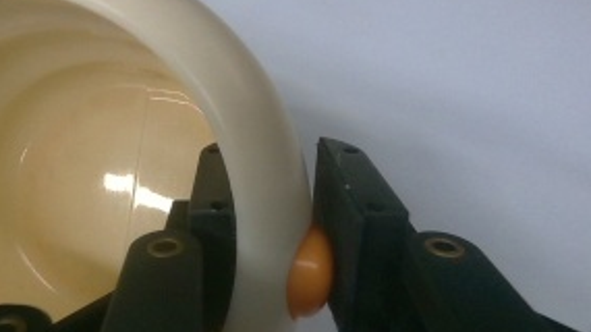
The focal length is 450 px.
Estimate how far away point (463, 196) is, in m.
0.196
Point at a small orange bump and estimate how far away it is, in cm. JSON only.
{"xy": [310, 285], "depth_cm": 7.8}
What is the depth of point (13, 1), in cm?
8.7
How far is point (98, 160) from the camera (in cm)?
14.4
